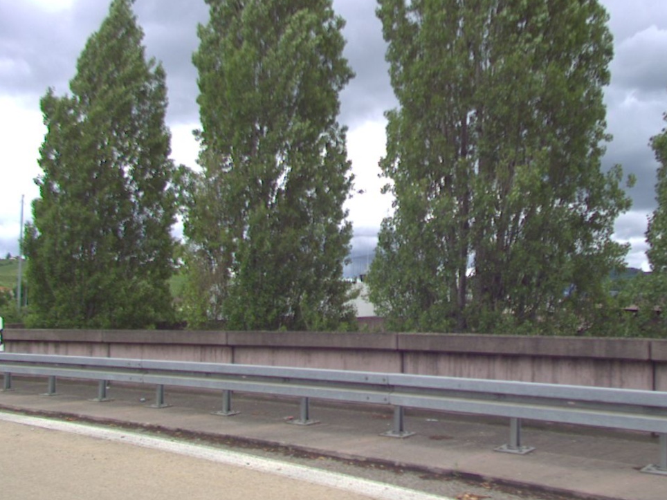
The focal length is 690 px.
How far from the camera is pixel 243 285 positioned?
22.3 metres

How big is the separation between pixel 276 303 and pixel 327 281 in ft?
6.71

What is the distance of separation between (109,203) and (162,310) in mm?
4931

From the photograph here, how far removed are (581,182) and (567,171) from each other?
1.80 feet

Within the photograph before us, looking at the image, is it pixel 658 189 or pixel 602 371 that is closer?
pixel 602 371

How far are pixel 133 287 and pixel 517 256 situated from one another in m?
18.0

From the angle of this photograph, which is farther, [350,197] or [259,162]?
[350,197]

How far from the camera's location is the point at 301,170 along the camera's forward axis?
23.1 m

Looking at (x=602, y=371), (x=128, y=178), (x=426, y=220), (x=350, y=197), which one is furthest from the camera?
(x=128, y=178)

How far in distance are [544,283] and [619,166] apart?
379cm

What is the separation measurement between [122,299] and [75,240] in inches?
108

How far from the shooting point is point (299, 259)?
2556 centimetres

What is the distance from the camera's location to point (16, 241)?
1090 inches

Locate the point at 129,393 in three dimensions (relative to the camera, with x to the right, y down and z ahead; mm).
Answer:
(-3274, 2250, 11280)

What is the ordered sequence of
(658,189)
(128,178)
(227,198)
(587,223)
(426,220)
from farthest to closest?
1. (128,178)
2. (227,198)
3. (587,223)
4. (426,220)
5. (658,189)

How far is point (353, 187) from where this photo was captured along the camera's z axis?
2479cm

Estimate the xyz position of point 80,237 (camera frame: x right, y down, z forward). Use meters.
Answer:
(-9.40, -0.40, 26.65)

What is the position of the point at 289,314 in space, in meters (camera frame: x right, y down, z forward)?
(-1.40, 2.05, 22.62)

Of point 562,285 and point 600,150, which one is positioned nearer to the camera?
point 562,285

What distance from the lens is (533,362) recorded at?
23.1ft

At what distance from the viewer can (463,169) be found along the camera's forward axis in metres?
17.0

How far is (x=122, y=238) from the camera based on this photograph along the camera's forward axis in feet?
101

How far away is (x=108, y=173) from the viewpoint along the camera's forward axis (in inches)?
1082
